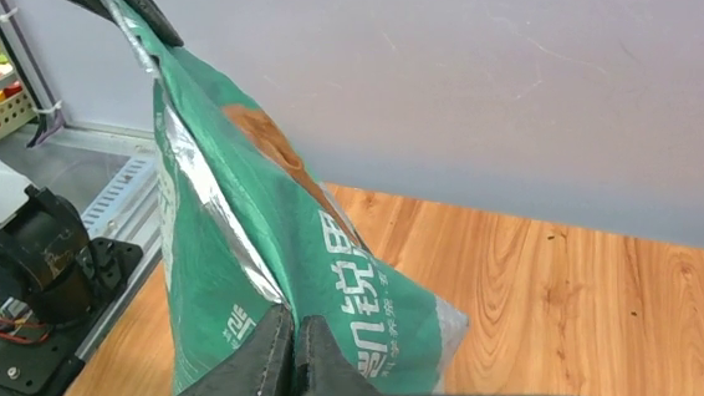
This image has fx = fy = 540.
How much lateral travel brings the tool tip in line with the bag seen at (x=264, y=247)? Answer: 0.4 inches left
Given the gripper's current pointing direction, how far ahead of the fingertips is the bag seen at (x=264, y=247)? Answer: around 0.9 inches
